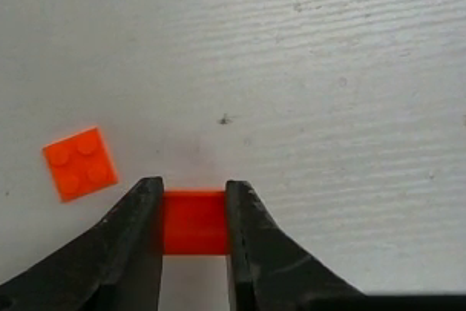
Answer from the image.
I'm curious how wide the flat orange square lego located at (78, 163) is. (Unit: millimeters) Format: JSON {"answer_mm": 17}
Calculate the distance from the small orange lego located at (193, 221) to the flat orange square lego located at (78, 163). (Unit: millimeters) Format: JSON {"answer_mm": 38}
